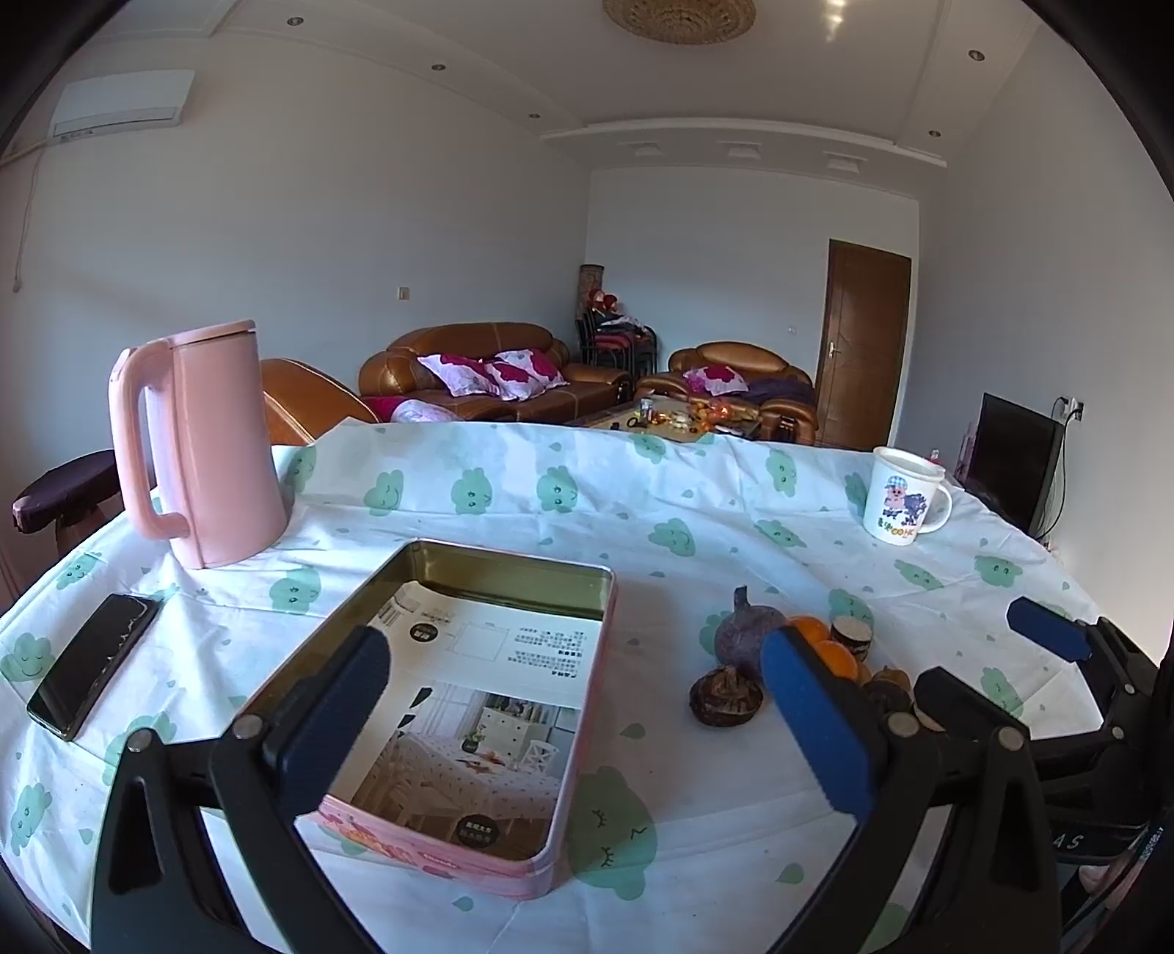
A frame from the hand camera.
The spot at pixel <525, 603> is 0 millimetres above the tabletop.
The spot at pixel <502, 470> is 24 millimetres above the tabletop.
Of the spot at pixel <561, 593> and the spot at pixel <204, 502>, the spot at pixel <204, 502> is higher.
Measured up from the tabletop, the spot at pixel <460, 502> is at 0 millimetres.
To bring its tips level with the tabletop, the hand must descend 113 millimetres.
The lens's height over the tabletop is 199 millimetres.
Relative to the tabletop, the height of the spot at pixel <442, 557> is 29 millimetres.
